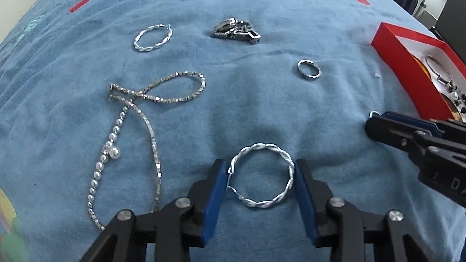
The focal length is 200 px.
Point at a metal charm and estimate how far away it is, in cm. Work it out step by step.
Location: (233, 28)
Opposite edges: (215, 26), (259, 34)
Size in the image = sqrt((259 - 215)**2 + (34 - 26)**2) = 45 px
Real size ~ 4.1 cm
Distance from the camera = focal length * real size / size in the image = 200 * 4.1 / 45 = 18.2 cm
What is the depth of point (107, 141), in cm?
10.3
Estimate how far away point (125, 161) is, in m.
0.10
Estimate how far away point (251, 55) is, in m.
0.17
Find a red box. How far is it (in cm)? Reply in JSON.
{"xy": [395, 44], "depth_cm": 19.2}
